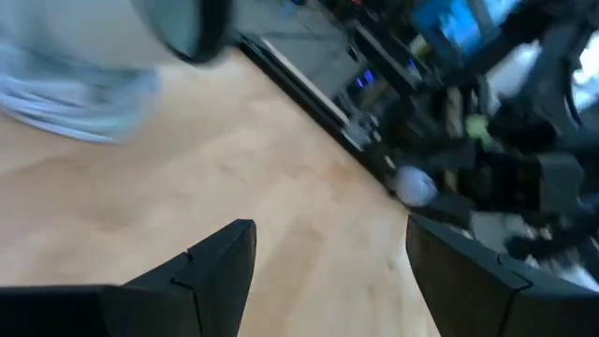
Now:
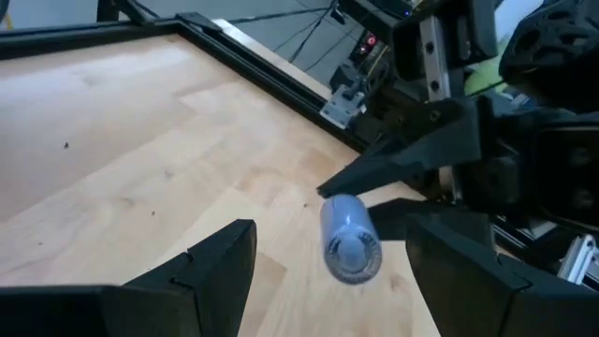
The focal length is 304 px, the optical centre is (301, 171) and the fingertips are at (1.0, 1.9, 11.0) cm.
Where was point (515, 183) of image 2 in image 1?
[488, 184]
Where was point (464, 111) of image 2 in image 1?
[468, 145]
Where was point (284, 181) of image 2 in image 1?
[317, 180]
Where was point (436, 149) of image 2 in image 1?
[450, 161]
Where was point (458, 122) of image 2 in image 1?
[464, 149]
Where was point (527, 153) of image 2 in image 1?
[495, 168]
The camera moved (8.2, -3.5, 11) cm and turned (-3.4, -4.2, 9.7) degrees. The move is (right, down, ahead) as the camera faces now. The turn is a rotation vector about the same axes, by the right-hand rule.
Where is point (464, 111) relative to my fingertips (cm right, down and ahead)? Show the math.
Match in image 1: (468, 145)
Lens distortion: small
With the camera's turn undone = (468, 145) rotated by (3.4, 4.2, -9.7) degrees = (491, 94)
Parallax in x = 491 - 464 = 27 px
Pixels from centre = 491 - 301 = 190 px
Depth = (focal length * move right - pixels from centre * move ahead) / parallax = (304 * 8.2 - 190 * 11) / 27 = (2492.8 - 2090) / 27 = 402.8 / 27 = 14.9 cm
Right of the camera = (x - centre x) * depth / focal length = (464 - 301) * 14.9 / 304 = 8.0 cm
Down from the camera = (y - centre y) * depth / focal length = (111 - 171) * 14.9 / 304 = -2.9 cm
Offset = (right, down, depth) - fingertips = (8.0, -2.9, 14.9) - (1.0, 1.9, 11.0) = (7.0, -4.8, 3.9) cm
Is that point where the fingertips would close? no
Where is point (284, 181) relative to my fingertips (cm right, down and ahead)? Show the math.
Match in image 1: (317, 180)
Lens distortion: small
With the camera's turn undone = (317, 180) rotated by (3.4, 4.2, -9.7) degrees = (339, 157)
Parallax in x = 339 - 284 = 55 px
Pixels from centre = 339 - 301 = 38 px
Depth = (focal length * move right - pixels from centre * move ahead) / parallax = (304 * 8.2 - 38 * 11) / 55 = (2492.8 - 418) / 55 = 2074.8 / 55 = 37.7 cm
Right of the camera = (x - centre x) * depth / focal length = (284 - 301) * 37.7 / 304 = -2.1 cm
Down from the camera = (y - centre y) * depth / focal length = (181 - 171) * 37.7 / 304 = 1.2 cm
Offset = (right, down, depth) - fingertips = (-2.1, 1.2, 37.7) - (1.0, 1.9, 11.0) = (-3.1, -0.7, 26.7) cm
Is that point where the fingertips would close? no
